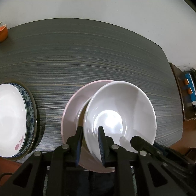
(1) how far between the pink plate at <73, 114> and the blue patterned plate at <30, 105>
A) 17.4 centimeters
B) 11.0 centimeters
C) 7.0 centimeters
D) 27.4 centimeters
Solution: B)
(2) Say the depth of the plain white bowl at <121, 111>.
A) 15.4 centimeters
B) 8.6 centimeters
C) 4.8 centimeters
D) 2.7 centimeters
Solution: A)
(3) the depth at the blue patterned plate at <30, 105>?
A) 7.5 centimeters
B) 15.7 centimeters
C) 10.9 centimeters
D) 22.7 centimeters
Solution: B)
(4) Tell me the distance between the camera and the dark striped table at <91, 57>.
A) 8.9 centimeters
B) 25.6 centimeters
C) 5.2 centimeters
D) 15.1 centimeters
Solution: B)
